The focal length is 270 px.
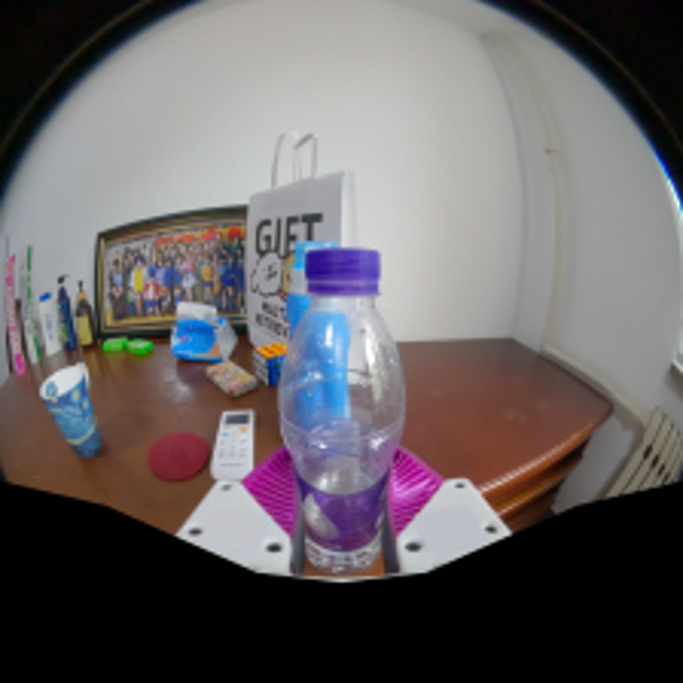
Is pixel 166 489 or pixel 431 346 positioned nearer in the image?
pixel 166 489

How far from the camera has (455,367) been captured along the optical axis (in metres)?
0.678

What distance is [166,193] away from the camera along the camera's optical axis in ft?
1.826

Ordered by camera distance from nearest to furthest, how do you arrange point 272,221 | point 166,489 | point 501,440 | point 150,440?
point 166,489, point 150,440, point 501,440, point 272,221

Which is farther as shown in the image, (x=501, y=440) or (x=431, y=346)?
(x=431, y=346)

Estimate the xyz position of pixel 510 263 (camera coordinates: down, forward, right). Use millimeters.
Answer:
(-302, 870, 663)

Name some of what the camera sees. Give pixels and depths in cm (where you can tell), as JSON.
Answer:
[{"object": "white gift bag", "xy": [300, 239]}, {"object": "purple cap", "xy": [343, 272], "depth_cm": 9.0}, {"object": "blue cup", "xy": [71, 407]}, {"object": "remote", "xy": [236, 446], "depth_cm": 27.4}, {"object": "wooden desk", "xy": [489, 404], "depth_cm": 50.4}, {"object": "clear water bottle", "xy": [339, 413]}]

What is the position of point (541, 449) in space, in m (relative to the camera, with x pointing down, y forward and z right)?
(0.201, 0.350, 0.362)

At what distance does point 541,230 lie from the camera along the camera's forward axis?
769 mm

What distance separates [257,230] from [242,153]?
329mm

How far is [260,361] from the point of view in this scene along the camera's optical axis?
44.7cm

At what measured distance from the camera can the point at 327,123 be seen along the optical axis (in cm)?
58.6

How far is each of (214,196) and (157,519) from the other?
75.1cm

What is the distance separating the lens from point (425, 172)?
691mm

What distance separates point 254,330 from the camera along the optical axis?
0.578 metres

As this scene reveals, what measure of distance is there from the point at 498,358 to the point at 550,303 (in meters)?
0.360

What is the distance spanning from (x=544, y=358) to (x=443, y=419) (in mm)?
644

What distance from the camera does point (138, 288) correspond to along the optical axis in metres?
0.587
